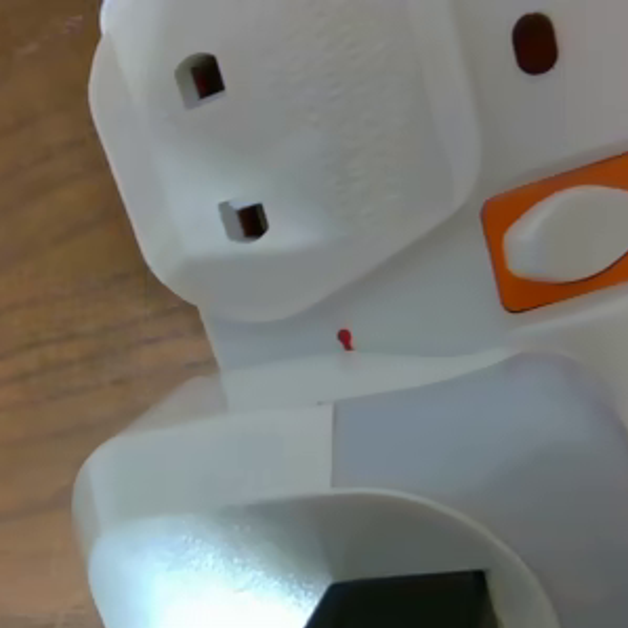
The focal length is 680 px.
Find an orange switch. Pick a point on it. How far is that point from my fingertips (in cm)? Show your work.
Where the fingertips would meet: at (278, 625), depth ≈ 9.5 cm
Orange switch: at (517, 211), depth ≈ 8.3 cm
Ahead = object depth − fingertip depth = 8.3 − 9.5 = -1.2 cm
Right of the fingertips ≈ 2.9 cm
Down from the fingertips ≈ -5.5 cm
Distance = √(ahead² + right² + down²) = √((-1.2)² + 2.9² + (-5.5)²) = 6.3 cm
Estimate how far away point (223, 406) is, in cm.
8.3
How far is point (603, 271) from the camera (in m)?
0.09
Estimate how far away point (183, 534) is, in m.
0.07
